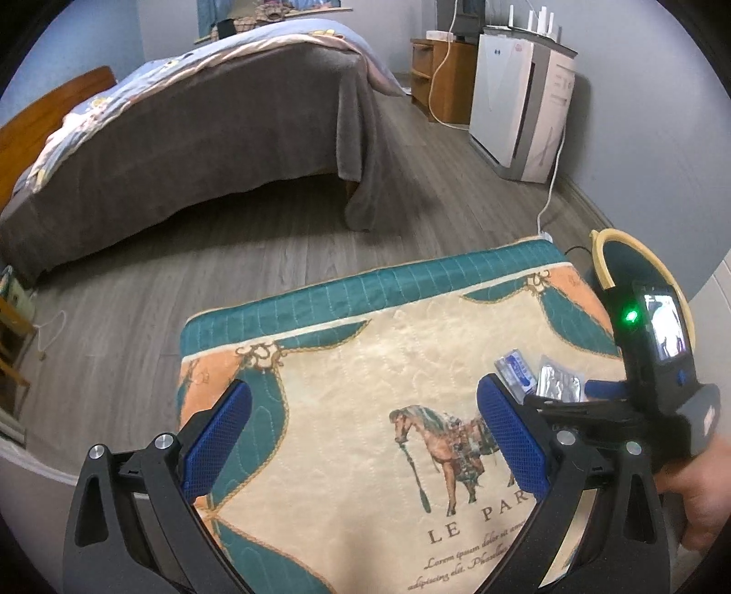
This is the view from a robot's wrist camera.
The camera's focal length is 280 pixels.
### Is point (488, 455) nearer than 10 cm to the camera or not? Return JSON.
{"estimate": false}

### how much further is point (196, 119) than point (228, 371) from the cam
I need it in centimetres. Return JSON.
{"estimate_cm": 22.8}

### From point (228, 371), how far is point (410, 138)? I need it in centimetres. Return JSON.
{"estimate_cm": 124.2}

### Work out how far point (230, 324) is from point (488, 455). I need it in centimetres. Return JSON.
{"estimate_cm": 28.6}

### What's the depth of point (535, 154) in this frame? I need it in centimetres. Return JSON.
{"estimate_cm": 81.0}

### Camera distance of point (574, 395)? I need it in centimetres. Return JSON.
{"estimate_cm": 21.4}

